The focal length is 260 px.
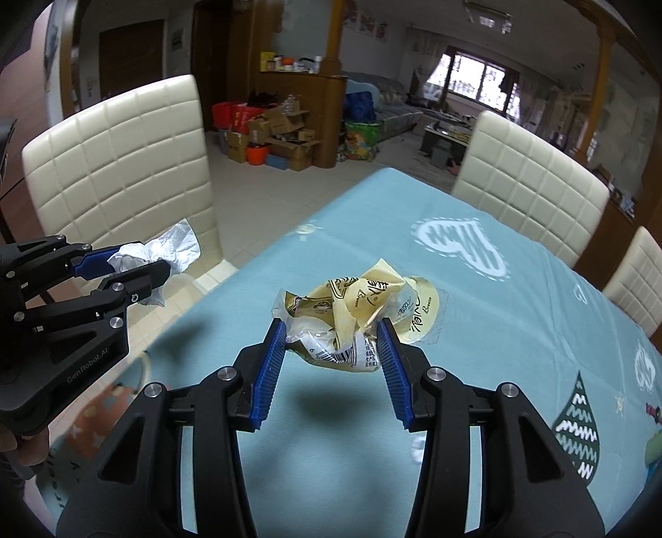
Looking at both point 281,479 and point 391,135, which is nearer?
point 281,479

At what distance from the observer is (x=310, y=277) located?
0.903 feet

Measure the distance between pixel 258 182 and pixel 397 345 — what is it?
2.078 m

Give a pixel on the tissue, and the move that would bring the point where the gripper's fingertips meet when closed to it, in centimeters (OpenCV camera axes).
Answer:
(166,248), offset (-11.4, -4.8, 1.9)

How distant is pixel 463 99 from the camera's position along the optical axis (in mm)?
4124

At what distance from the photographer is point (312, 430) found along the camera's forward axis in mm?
166

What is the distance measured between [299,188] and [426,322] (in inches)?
75.98

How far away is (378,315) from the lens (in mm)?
110

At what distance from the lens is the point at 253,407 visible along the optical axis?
0.064 m

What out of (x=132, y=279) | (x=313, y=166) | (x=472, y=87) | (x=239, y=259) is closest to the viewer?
(x=132, y=279)

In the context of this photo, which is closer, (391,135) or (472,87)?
(391,135)

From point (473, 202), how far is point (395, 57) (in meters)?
5.323

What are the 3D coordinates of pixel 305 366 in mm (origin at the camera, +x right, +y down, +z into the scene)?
(-21, 85, 204)

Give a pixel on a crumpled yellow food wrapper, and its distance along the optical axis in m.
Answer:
[359,310], 0.110 m

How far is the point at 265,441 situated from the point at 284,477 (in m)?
0.033

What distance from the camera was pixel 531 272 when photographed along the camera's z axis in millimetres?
334

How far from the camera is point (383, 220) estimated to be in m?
0.370

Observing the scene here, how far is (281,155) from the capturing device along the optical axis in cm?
210.8

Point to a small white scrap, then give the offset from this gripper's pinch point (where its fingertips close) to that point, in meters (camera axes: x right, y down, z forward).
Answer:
(418, 444), offset (0.070, 0.109, 0.031)

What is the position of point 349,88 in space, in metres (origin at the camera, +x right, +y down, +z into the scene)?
(0.202, -1.846, 2.194)
